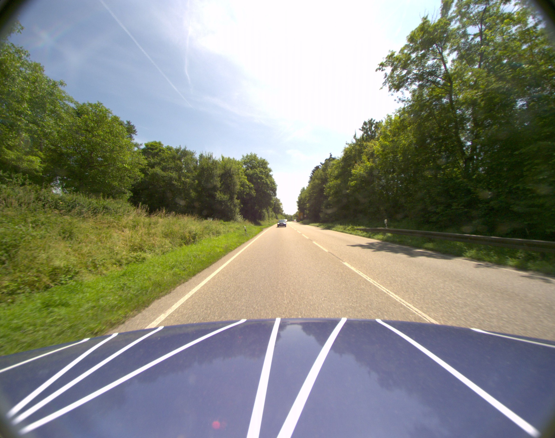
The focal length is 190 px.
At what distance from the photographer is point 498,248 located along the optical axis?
20.7 ft

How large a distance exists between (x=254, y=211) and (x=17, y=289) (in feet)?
153

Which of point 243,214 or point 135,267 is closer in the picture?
point 135,267

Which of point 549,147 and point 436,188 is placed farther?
point 436,188

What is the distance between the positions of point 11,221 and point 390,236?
17564 millimetres

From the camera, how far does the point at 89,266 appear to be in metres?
5.88

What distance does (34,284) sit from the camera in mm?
4562

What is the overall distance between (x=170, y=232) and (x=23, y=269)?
7.07m

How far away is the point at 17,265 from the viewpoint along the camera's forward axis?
4.59 m

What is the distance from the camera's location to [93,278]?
226 inches

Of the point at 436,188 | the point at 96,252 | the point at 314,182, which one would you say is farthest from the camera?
the point at 314,182

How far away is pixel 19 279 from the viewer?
445 centimetres

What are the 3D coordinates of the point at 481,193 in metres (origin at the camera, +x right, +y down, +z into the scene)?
(9.62, -1.30, 9.23)

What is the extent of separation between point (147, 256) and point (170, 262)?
1.86m

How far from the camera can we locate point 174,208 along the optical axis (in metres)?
27.5

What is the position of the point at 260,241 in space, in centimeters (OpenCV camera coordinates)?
(-139, 153, 1493)

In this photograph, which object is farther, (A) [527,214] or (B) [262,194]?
(B) [262,194]

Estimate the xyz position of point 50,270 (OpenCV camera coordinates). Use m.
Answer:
(-5.72, 1.23, 4.88)

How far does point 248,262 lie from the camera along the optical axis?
25.1 ft

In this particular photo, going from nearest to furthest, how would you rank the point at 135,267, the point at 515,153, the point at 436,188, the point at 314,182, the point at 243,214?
the point at 135,267 < the point at 515,153 < the point at 436,188 < the point at 243,214 < the point at 314,182

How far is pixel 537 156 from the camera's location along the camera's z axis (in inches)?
280

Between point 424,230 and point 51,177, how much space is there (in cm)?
4662

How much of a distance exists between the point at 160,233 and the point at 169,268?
5881 mm
